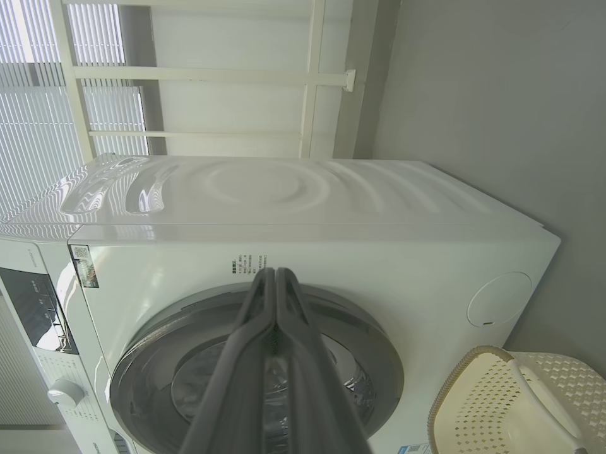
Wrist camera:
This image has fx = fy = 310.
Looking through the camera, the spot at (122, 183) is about 21.4 inches away.
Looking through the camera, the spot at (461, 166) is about 29.5 inches away.
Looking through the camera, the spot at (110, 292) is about 15.3 inches away.
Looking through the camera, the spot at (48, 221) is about 15.6 inches away.
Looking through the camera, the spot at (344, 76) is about 49.9 inches away.
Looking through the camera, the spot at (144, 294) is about 15.6 inches away.
